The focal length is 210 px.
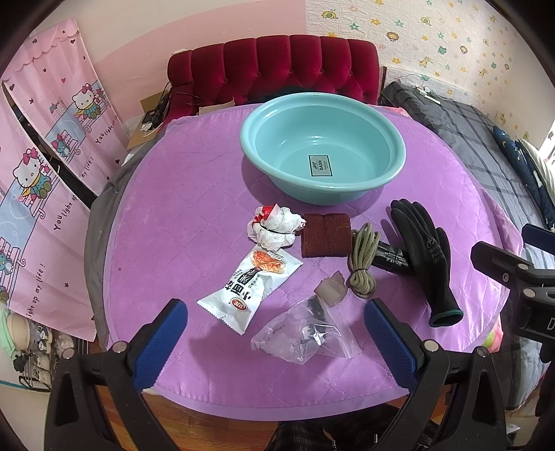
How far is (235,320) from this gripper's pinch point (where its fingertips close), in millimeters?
140

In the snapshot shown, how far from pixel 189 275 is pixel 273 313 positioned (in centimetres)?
13.9

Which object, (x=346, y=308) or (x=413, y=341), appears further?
(x=346, y=308)

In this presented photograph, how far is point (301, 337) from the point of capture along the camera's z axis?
0.229 meters

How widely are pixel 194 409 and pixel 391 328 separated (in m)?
0.288

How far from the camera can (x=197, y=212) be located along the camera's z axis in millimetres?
353

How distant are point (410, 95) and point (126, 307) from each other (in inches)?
63.67

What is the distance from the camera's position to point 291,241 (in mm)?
299

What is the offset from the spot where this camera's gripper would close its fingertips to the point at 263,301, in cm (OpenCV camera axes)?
(-1.4, 4.9, 15.3)

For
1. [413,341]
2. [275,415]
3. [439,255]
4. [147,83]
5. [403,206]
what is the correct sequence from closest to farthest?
[413,341]
[275,415]
[439,255]
[403,206]
[147,83]

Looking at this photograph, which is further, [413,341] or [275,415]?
[275,415]

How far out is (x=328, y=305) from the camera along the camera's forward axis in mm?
270

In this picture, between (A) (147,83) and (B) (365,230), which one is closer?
(B) (365,230)

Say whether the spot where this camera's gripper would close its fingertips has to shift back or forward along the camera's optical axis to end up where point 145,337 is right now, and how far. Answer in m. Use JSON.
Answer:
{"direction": "back", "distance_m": 0.059}

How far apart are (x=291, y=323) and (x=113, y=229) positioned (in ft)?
1.256

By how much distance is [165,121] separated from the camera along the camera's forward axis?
2.950 feet

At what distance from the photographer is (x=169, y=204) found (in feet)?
1.201

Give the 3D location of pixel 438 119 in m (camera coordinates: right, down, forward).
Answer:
(0.947, -0.690, 0.795)

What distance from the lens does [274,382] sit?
9.14 inches

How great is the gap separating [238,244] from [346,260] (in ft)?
0.538

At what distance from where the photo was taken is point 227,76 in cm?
90.3

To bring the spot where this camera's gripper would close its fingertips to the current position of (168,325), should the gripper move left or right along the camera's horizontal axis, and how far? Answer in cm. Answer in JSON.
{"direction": "left", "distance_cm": 4.9}

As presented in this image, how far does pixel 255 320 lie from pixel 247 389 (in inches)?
3.84

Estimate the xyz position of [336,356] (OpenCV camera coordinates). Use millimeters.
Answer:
(83, 152, 241)

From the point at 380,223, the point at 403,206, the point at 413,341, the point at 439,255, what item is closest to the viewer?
the point at 413,341

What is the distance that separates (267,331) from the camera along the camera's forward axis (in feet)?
0.743

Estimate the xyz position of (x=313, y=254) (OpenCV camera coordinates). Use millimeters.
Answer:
(55, 20, 293)
